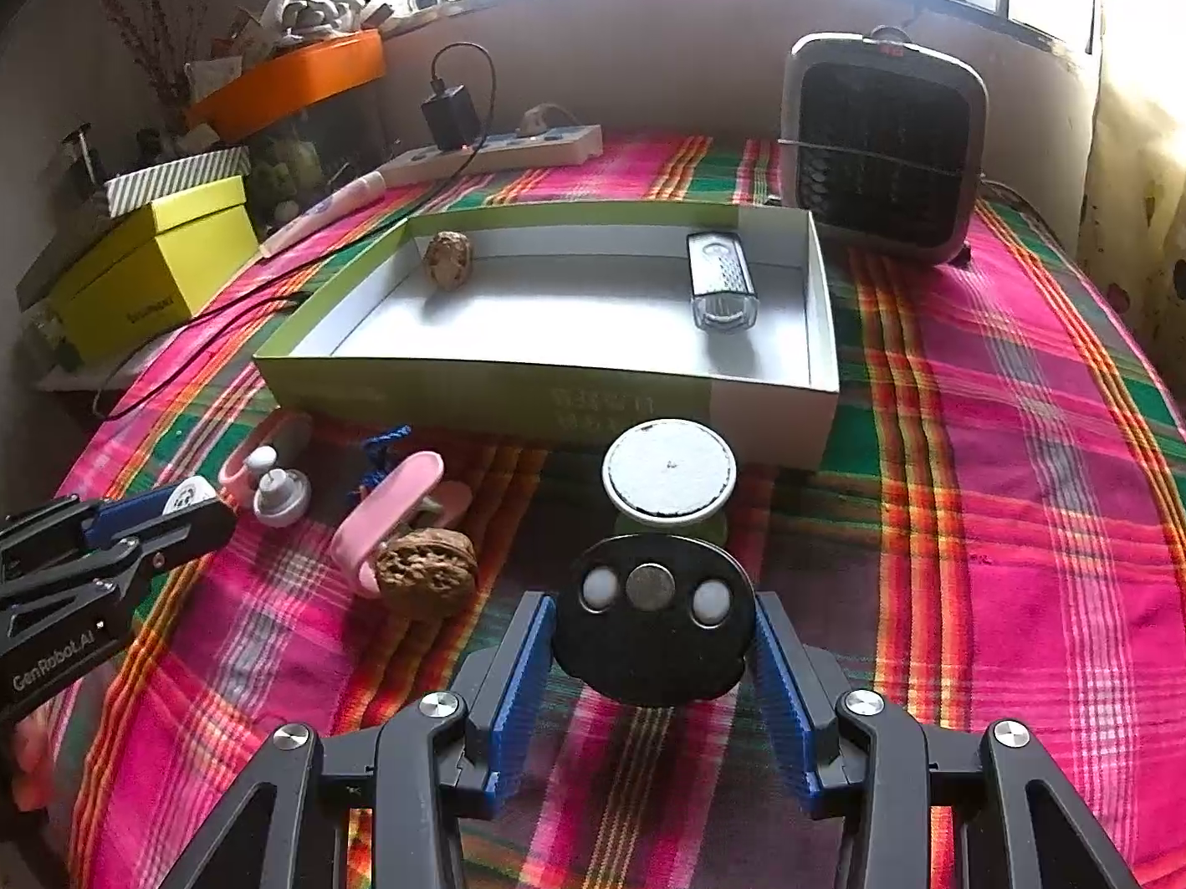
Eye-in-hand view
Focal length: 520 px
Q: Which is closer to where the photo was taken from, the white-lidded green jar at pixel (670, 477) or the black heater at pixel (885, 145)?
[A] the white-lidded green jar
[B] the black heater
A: A
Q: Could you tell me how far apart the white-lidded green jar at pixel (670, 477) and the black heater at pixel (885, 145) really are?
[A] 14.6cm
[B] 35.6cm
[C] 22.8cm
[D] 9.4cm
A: C
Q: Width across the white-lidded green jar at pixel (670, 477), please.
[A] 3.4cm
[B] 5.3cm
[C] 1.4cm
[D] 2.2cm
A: A
